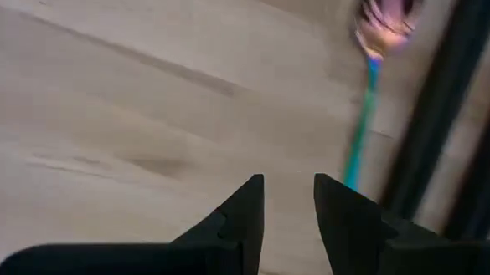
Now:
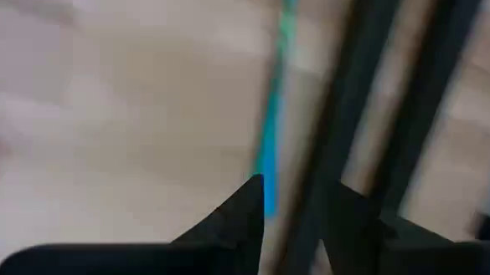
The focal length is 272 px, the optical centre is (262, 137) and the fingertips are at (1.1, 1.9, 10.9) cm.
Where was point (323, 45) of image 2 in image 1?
[398, 116]
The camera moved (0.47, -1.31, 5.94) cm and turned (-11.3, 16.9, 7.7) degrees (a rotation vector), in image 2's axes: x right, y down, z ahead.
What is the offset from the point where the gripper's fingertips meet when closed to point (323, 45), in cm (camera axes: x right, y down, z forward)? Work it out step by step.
In image 1: (398, 116)
Lens distortion: small, but the parallax is too slight for a reliable depth
Depth ≈ 14.9 cm
Right of the camera = (x − centre x) × depth ÷ focal length = (323 − 262) × 14.9 ÷ 272 = 3.3 cm
Down from the camera = (y − centre y) × depth ÷ focal length = (45 − 137) × 14.9 ÷ 272 = -5.0 cm
From the fingertips = (right, down, depth) − fingertips = (3.3, -5.0, 14.9) − (1.1, 1.9, 10.9) = (2.2, -6.9, 4.0) cm
Is that point where the fingertips would close? no
